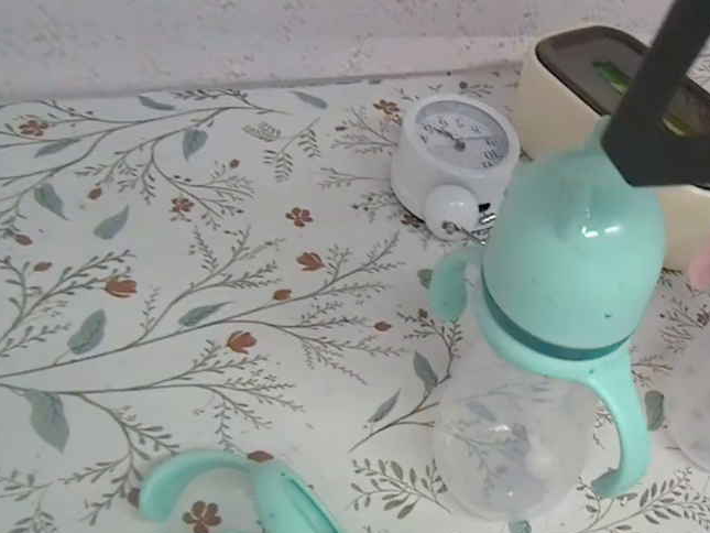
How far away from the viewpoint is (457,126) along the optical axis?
1.721 feet

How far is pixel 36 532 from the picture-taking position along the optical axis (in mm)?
349

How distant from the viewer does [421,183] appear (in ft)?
1.641

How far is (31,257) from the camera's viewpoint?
0.466 meters

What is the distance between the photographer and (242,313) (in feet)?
1.460

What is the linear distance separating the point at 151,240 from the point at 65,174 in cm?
7.4

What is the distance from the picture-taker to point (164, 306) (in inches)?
17.50

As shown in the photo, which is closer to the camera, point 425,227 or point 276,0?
point 425,227

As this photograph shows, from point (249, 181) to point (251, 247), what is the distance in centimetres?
5.9

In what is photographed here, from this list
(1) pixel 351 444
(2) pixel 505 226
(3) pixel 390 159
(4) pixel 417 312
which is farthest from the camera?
(3) pixel 390 159

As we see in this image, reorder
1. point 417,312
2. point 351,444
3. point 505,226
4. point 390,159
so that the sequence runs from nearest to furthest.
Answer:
1. point 505,226
2. point 351,444
3. point 417,312
4. point 390,159

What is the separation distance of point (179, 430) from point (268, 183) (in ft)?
0.614

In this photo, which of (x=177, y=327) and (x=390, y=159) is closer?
(x=177, y=327)

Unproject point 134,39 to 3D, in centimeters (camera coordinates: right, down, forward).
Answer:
(-14.1, -14.1, 60.4)

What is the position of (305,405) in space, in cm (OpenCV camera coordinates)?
(-2.4, 7.0, 40.2)

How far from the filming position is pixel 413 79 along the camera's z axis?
0.631 meters

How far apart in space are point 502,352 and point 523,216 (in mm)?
52

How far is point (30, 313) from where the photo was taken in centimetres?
43.6

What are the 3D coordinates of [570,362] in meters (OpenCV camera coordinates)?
(0.081, 0.034, 0.271)

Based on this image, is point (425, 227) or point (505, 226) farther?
point (425, 227)

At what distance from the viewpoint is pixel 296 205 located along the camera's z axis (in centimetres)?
51.1

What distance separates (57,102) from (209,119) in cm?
9.2

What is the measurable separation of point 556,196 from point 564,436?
0.107 m
